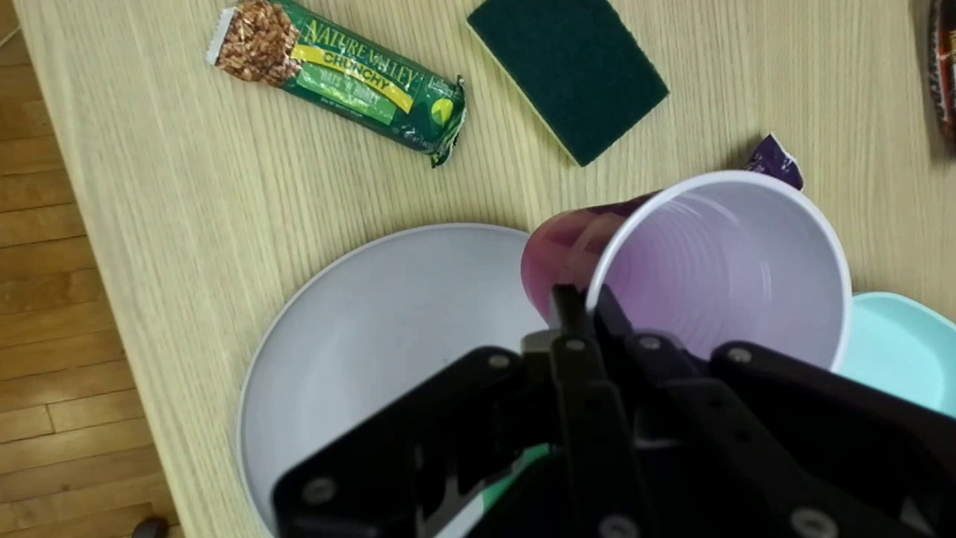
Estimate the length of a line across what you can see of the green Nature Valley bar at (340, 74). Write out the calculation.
Physical size: about 4.1 cm
Endpoints: (325, 108), (358, 36)
Size in pixels = sqrt((358 - 325)^2 + (108 - 36)^2) = 79 px
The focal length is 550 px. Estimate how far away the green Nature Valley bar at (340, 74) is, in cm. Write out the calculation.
Depth = focal length * physical size / size in pixels = 550 * 4.1 / 79 = 28.5 cm
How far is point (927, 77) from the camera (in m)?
0.374
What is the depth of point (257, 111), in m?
0.310
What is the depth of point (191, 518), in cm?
34.7
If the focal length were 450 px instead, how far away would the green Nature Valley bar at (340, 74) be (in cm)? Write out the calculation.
Depth = focal length * physical size / size in pixels = 450 * 4.1 / 79 = 23.4 cm
